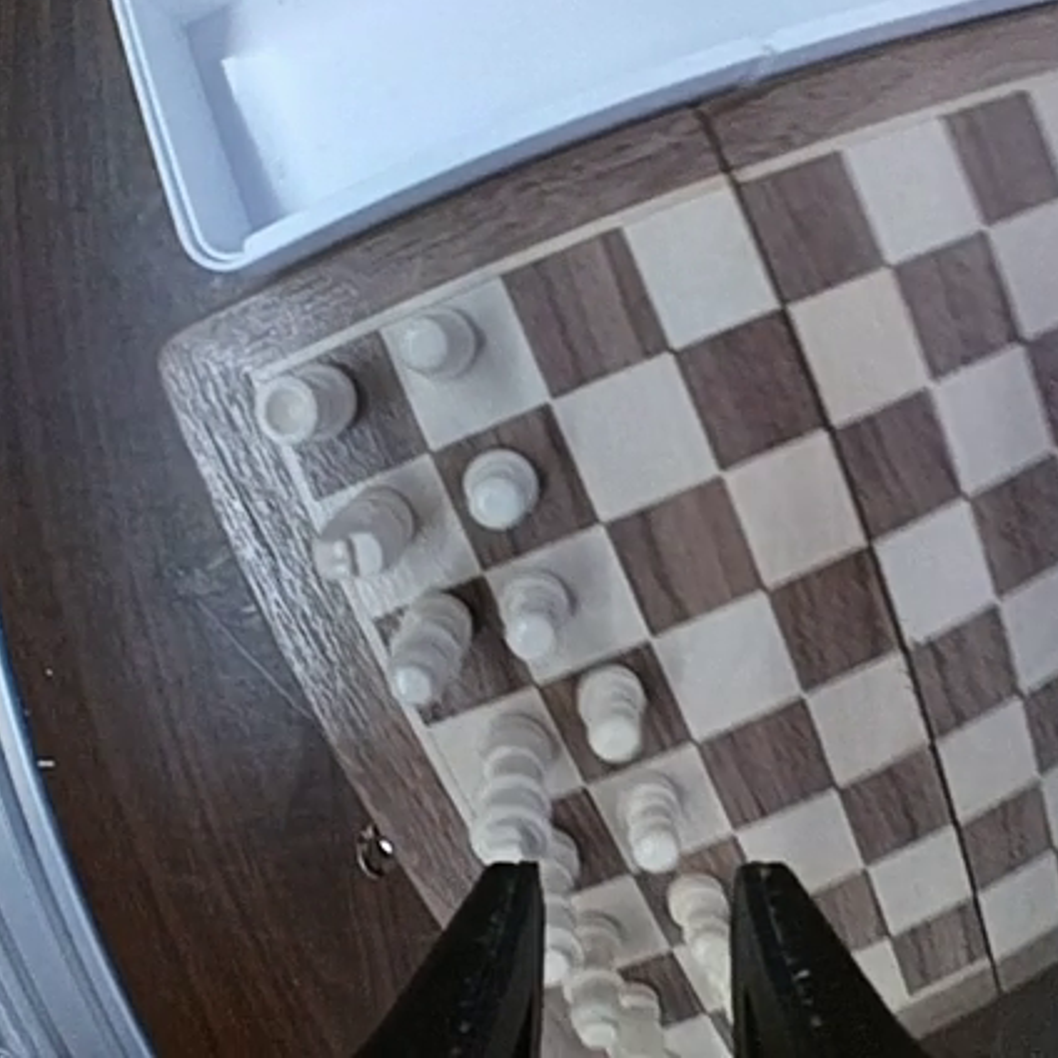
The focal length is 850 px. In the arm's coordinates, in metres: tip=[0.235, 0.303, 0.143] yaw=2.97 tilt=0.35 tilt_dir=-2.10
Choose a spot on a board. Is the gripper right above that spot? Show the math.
Board: at (887, 415)
Going straight down, the gripper lands at: (578, 648)
Error right in the image ≈ 0.076 m
Error up in the image ≈ 0.054 m
Image right, in the arm's axes = (cos(yaw), sin(yaw)) = (cos(2.97), sin(2.97)) = (-0.985, 0.171)
Image up, in the arm's axes = (-sin(yaw), cos(yaw)) = (-0.171, -0.985)
Move = error right · image right + error up · image up = 0.076 · (-0.985, 0.171) + 0.054 · (-0.171, -0.985) = (-0.084, -0.040) m
Goal = tip + move = (0.235, 0.303) + (-0.084, -0.040) = (0.151, 0.263) m
Length of the move = √((-0.084)² + (-0.040)²) = 0.093 m
Lined up (within 0.02 m)? 0.093 ≥ 0.02, so no
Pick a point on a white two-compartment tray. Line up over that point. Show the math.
White two-compartment tray: at (358, 36)
Going straight down, the gripper lands at: (578, 648)
Error right in the image ≈ -0.053 m
Error up in the image ≈ 0.155 m
Image right, in the arm's axes = (cos(yaw), sin(yaw)) = (cos(2.97), sin(2.97)) = (-0.985, 0.171)
Image up, in the arm's axes = (-sin(yaw), cos(yaw)) = (-0.171, -0.985)
Move = error right · image right + error up · image up = -0.053 · (-0.985, 0.171) + 0.155 · (-0.171, -0.985) = (0.026, -0.162) m
Goal = tip + move = (0.235, 0.303) + (0.026, -0.162) = (0.261, 0.141) m
Length of the move = √(0.026² + (-0.162)²) = 0.164 m
Lined up before the move (within 0.02 m)? 0.164 ≥ 0.02, so no
